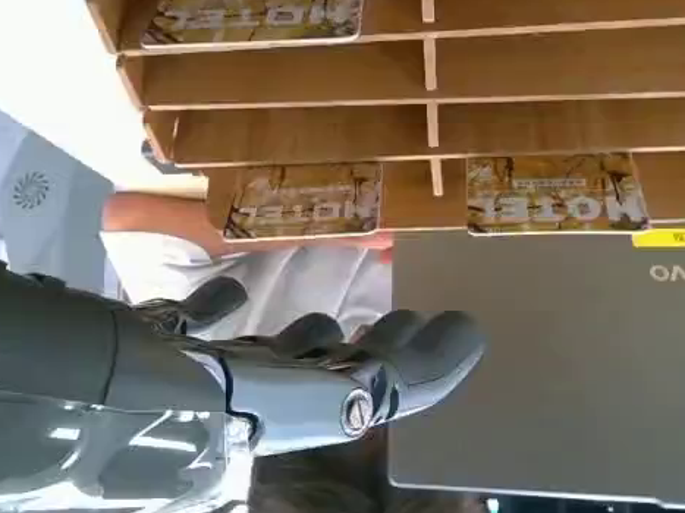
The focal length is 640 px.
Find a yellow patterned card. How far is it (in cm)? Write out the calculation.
Position in the image: (533, 192)
Endpoints: (467, 195), (641, 192)
Apparent span = sqrt((641 - 467)^2 + (195 - 192)^2) = 174 px
Real span: about 5.6 cm
Depth = focal length * real span / apparent span = 640 * 5.6 / 174 = 20.6 cm
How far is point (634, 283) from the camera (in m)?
0.368
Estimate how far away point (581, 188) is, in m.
0.212
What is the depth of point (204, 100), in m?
0.223
